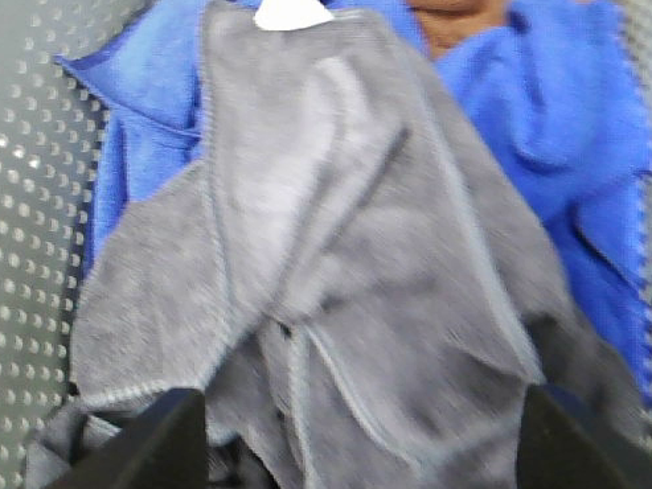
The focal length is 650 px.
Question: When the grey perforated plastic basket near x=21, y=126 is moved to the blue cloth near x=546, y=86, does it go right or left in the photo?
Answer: right

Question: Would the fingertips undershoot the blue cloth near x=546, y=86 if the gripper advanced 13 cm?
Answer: yes

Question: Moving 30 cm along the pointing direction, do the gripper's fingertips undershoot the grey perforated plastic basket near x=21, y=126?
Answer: no

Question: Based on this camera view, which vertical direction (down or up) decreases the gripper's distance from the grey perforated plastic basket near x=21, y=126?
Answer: up

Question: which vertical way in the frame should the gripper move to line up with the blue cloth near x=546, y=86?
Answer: up

